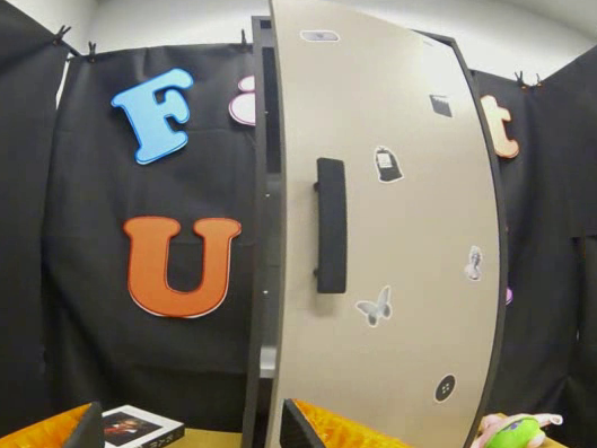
what is distance of pixel (58, 333) to the camera
Roughly is fine. Answer: 78 centimetres
Which lies at the greater depth: pixel (156, 147) or pixel (170, 350)? Answer: pixel (156, 147)
Which one is closer up, pixel (126, 363) or pixel (201, 145)? Answer: pixel (126, 363)
So how far away from us is pixel (86, 141) in this picture? Roughly is fine. Answer: 90 centimetres
How distant is pixel (86, 141) from pixel (170, 350)? Roughly is fine. Answer: 72 centimetres
